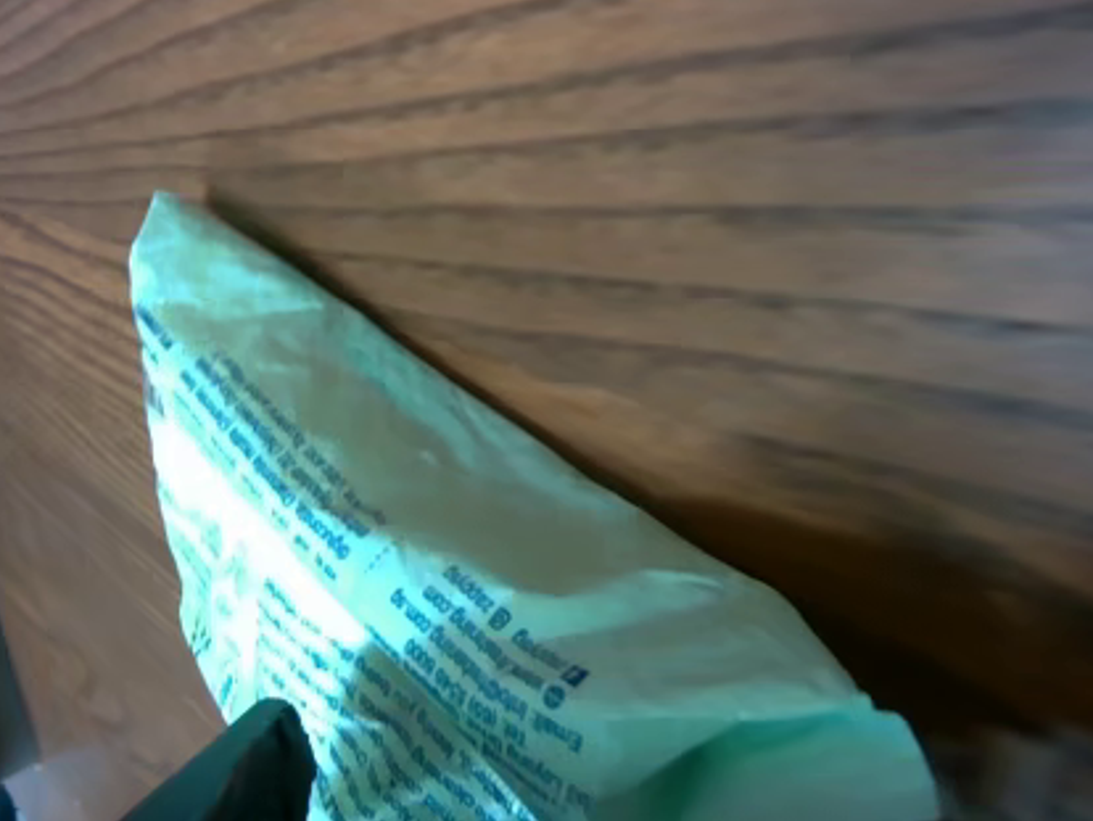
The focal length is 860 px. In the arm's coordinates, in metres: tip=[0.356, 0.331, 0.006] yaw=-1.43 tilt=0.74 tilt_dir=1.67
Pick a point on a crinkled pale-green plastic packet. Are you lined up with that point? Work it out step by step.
Crinkled pale-green plastic packet: pixel (592, 724)
Going straight down, the gripper lands at: (503, 746)
Error right in the picture ≈ 0.015 m
Error up in the picture ≈ 0.016 m
Picture right, in the arm's axes = (cos(yaw), sin(yaw)) = (cos(-1.43), sin(-1.43)) = (0.140, -0.990)
Picture up, in the arm's axes = (-sin(yaw), cos(yaw)) = (0.990, 0.140)
Move = error right × picture right + error up × picture up = 0.015 × (0.140, -0.990) + 0.016 × (0.990, 0.140) = (0.018, -0.013) m
Goal = tip + move = (0.356, 0.331) + (0.018, -0.013) = (0.374, 0.318) m
Distance to move = √(0.018² + (-0.013)²) = 0.022 m
Lined up (within 0.02 m)? 0.022 ≥ 0.02, so no
